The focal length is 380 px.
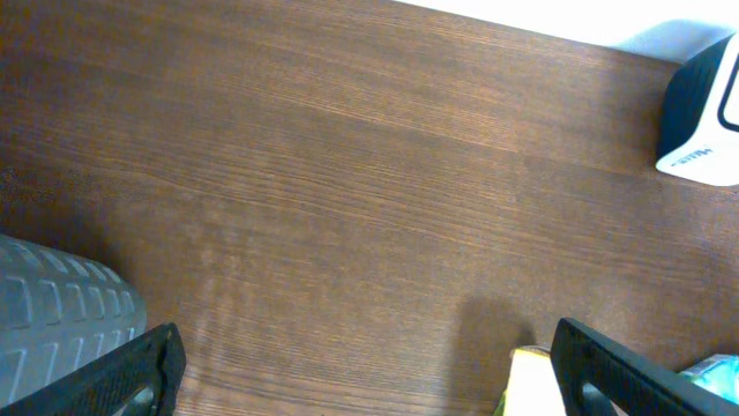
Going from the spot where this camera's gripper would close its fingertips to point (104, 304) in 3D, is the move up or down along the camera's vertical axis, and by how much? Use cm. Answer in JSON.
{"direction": "down", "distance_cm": 3.3}

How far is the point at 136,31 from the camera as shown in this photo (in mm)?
385

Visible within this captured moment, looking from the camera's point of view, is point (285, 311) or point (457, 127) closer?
point (285, 311)

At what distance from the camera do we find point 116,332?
0.873 ft

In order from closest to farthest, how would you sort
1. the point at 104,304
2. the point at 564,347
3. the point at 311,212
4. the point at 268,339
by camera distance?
1. the point at 564,347
2. the point at 104,304
3. the point at 268,339
4. the point at 311,212

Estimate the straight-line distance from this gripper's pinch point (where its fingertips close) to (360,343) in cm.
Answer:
25.4

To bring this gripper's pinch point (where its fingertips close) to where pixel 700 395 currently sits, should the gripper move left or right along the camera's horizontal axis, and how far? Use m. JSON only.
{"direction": "right", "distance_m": 0.056}

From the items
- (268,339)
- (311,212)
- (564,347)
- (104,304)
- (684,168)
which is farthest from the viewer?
(684,168)

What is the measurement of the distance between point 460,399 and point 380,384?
0.072 m

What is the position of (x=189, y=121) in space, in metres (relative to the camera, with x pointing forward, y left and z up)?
(0.368, 0.179, 0.086)

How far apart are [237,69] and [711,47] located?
0.466 m

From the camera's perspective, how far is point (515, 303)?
35.3cm

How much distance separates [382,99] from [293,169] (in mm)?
117

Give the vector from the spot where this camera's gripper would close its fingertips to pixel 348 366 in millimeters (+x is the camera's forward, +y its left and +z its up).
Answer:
(233, 19, -105)

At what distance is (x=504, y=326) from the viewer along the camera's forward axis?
0.347 m

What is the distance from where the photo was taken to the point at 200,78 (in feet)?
1.244

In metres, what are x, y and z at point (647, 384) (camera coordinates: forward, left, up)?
(0.066, -0.049, -0.031)

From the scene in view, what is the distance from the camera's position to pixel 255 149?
1.203 feet

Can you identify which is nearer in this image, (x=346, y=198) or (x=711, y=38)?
(x=346, y=198)

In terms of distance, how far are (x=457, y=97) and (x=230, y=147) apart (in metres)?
0.239

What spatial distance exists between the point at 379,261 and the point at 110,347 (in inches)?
8.49

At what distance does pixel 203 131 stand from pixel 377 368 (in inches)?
10.93

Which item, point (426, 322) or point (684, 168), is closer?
point (426, 322)

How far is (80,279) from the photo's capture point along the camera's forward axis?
24.6cm

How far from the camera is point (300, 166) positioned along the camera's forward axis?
1.202 feet

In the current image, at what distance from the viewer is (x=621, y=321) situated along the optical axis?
14.05 inches

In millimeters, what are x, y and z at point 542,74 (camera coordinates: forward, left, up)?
(412, -189, 149)
